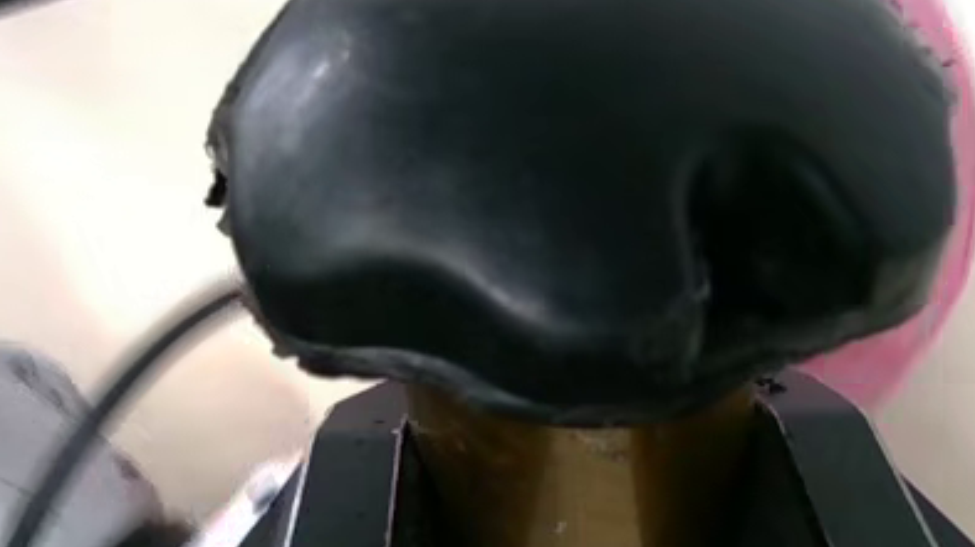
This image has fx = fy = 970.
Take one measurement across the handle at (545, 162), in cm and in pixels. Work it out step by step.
Real span ~ 4.8 cm
Edge pixels: (211, 162), (953, 162)
Span in the image = 953 - 211 = 742 px
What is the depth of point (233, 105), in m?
0.064
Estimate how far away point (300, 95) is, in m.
0.060
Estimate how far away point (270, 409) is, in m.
0.320
